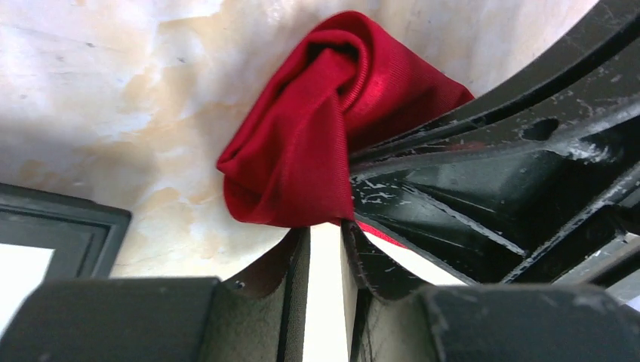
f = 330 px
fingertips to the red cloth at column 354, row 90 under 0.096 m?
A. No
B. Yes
B
